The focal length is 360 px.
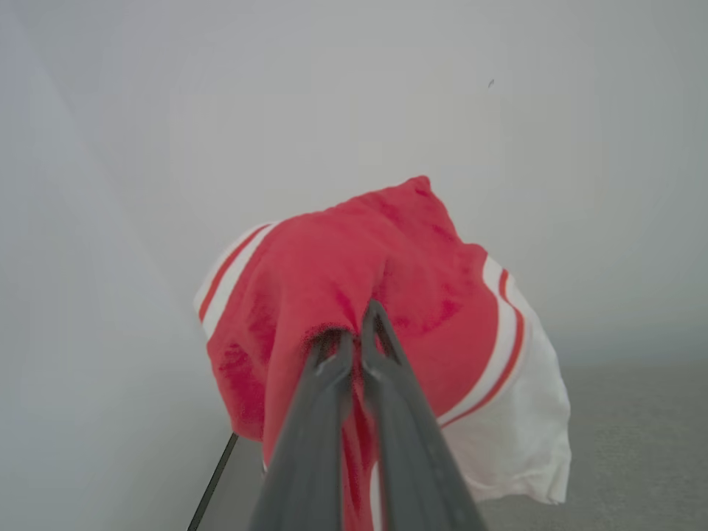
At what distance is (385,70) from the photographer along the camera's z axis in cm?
38.8

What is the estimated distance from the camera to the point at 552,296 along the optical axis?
0.516 meters

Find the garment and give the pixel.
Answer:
(403, 295)

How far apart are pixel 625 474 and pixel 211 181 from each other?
59.8 centimetres

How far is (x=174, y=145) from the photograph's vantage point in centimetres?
49.9

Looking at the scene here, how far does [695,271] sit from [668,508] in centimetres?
31.0

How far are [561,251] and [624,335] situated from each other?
187mm

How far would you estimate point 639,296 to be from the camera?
1.606ft

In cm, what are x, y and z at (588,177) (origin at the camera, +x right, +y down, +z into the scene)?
(27.7, -10.4, 41.2)

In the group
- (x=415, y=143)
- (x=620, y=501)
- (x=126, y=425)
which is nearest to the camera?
(x=620, y=501)

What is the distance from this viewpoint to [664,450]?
1.126ft

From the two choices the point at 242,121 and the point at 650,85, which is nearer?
the point at 650,85

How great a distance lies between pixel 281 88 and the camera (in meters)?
0.422

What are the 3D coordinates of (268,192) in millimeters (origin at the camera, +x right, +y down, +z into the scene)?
(-120, -105, 510)

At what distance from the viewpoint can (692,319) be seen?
493mm

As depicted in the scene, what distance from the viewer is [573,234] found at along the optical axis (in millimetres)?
458

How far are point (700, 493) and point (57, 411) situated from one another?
0.739 metres

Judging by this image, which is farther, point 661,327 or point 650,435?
point 661,327
